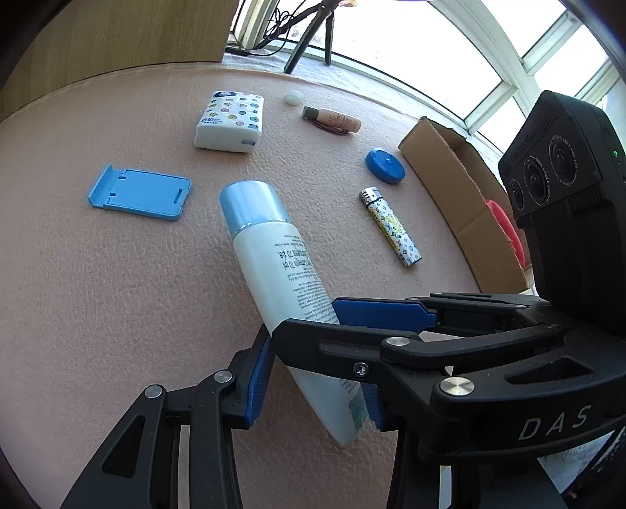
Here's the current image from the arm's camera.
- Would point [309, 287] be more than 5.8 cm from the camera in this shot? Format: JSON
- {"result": true}
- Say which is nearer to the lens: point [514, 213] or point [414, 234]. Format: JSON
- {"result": "point [514, 213]"}
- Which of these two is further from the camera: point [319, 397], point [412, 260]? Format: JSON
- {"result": "point [412, 260]"}
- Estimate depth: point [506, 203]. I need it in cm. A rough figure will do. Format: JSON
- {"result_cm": 31}
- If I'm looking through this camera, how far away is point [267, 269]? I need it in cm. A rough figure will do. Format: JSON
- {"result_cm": 10}
